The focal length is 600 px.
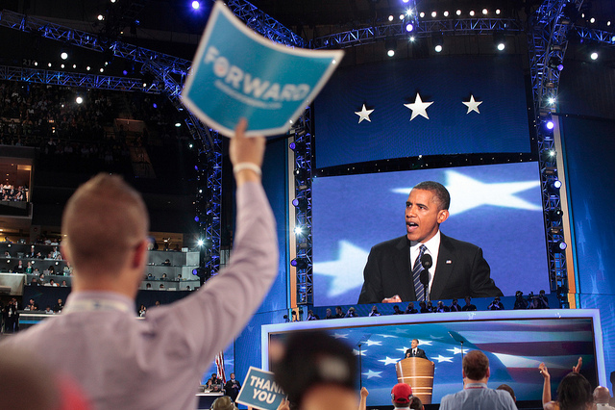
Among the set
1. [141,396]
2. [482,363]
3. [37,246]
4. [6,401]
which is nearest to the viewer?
[6,401]

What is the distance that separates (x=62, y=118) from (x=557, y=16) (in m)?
18.7

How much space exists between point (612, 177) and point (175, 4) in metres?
15.8

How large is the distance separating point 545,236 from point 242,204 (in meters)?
14.1

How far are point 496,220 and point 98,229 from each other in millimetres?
14345

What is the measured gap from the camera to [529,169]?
1464 centimetres

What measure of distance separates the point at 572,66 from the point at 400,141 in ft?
16.6

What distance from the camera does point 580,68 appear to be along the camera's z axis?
16172mm

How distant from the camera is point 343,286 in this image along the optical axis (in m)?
15.4

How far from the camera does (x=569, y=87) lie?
52.2ft

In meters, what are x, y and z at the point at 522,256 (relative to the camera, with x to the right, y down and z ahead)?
(5.03, 1.20, 14.14)

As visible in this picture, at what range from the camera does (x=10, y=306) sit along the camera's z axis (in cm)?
1775

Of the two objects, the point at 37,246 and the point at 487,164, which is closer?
the point at 487,164

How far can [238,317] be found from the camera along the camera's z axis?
1144 millimetres

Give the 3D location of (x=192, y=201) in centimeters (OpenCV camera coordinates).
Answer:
(-462, -14, 2430)

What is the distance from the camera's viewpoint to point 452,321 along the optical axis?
12664mm

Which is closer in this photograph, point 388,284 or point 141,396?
point 141,396

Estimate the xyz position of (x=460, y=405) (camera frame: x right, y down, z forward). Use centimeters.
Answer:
(76, 99, 298)

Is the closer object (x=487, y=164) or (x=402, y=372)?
(x=402, y=372)

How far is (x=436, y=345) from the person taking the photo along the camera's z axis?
12.9 metres

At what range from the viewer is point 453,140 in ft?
51.3

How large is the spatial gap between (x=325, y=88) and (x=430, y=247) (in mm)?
5429

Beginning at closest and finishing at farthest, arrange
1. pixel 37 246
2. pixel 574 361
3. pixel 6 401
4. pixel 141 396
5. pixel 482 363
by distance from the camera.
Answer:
pixel 6 401 < pixel 141 396 < pixel 482 363 < pixel 574 361 < pixel 37 246
